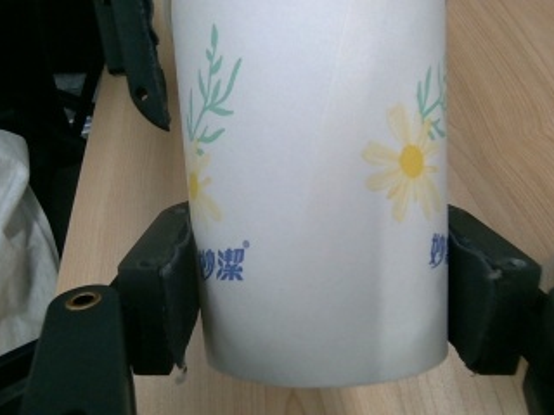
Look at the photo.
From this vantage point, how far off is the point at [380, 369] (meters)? Roughly 0.070 m.
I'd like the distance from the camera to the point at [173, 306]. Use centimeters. It's about 7.0 cm away.
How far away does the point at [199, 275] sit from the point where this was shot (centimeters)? Its depth is about 8.0 cm.
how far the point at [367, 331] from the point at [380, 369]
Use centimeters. Estimated: 0.8 cm.
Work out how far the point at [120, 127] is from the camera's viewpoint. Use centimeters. Looks like 29.2 cm.
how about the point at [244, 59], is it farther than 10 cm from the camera no
